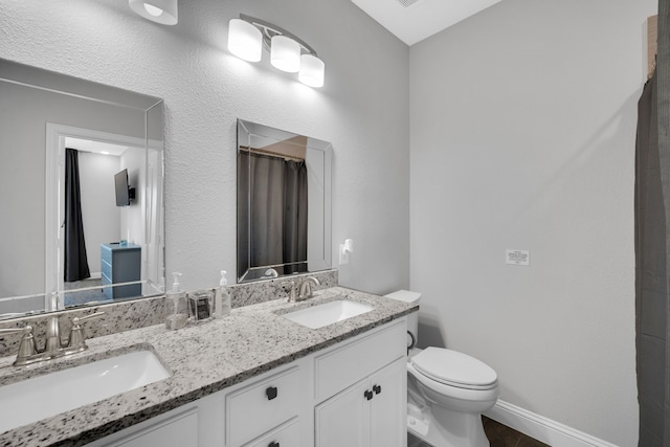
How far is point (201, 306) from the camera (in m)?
1.166
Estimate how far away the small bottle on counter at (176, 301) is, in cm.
112.9
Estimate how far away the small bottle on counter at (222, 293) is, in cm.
122.9
